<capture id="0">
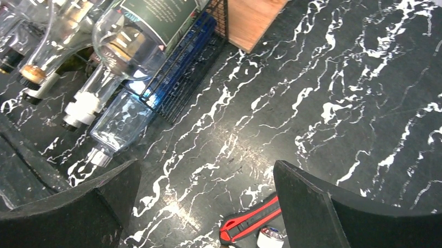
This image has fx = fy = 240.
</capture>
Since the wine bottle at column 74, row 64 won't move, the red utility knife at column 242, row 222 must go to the left in the image to meet it.
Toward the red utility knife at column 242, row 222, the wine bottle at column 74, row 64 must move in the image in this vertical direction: down.
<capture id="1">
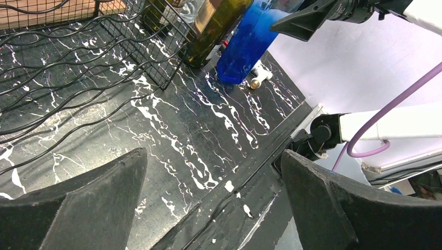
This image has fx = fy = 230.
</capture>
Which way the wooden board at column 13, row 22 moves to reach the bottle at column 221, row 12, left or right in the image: right.
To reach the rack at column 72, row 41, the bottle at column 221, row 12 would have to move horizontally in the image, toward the left.
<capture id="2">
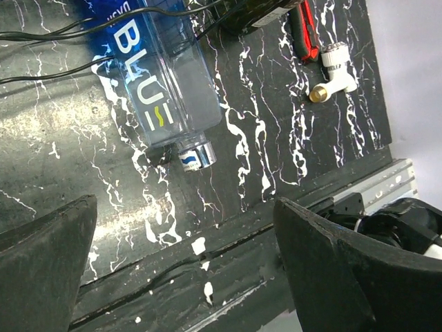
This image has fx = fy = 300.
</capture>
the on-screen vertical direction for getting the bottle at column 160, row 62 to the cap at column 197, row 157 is down
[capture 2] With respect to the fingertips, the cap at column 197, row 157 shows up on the right side of the frame.
